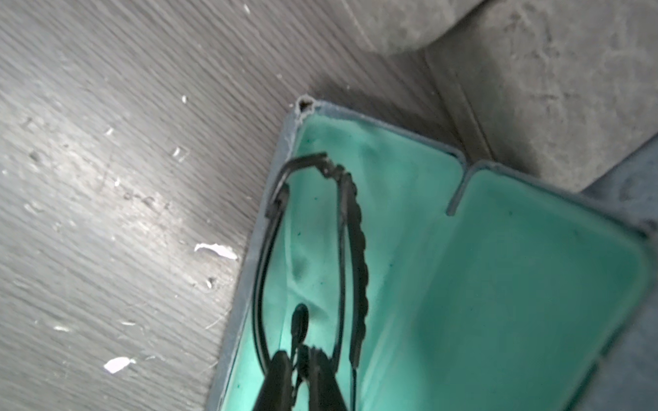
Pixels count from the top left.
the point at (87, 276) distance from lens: 4.5 in
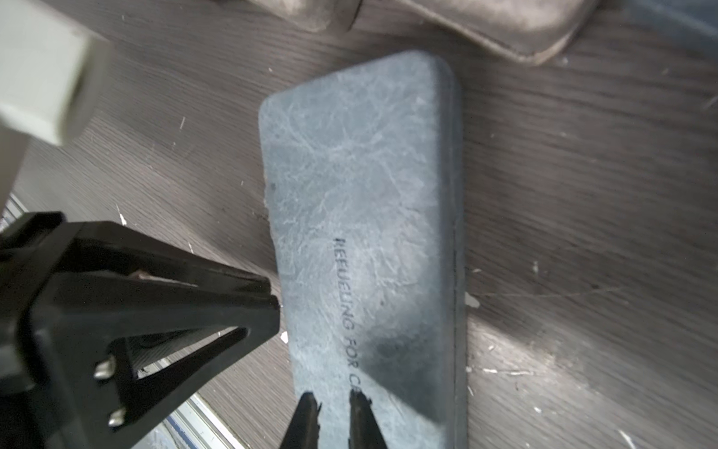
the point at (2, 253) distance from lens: 3.7 in
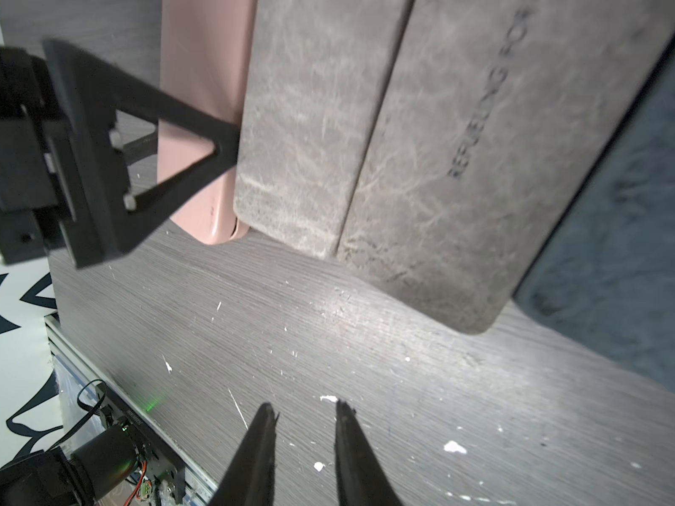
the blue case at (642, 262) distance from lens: 3.3 in
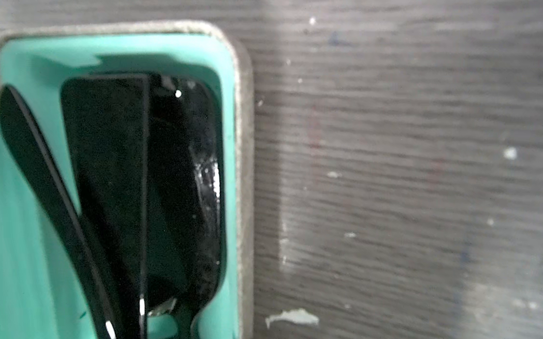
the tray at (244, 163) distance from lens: 3.0 in
